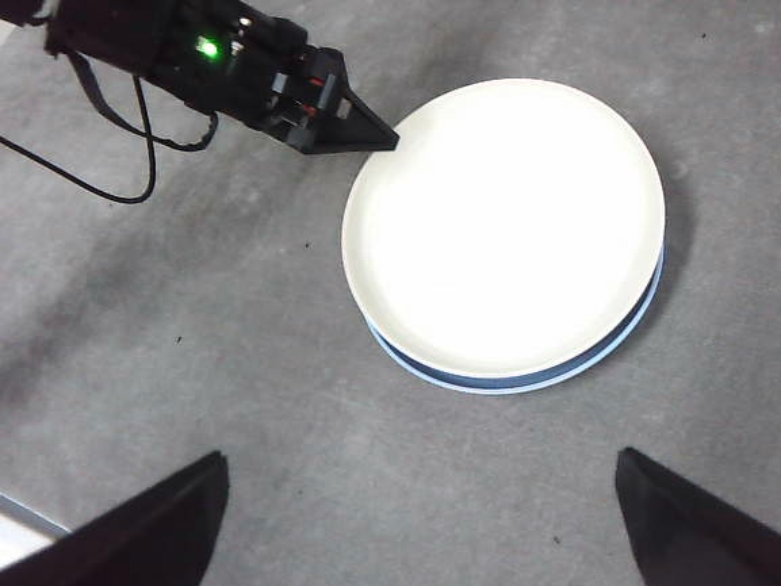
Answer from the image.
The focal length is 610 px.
**how far do the fingers have to go forward to get to the white plate located at [502, 237]
[millimetres] Return JSON.**
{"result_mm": 296}

**hmm, the white plate located at [502, 237]... left of my hand or right? Return JSON.**
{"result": "right"}

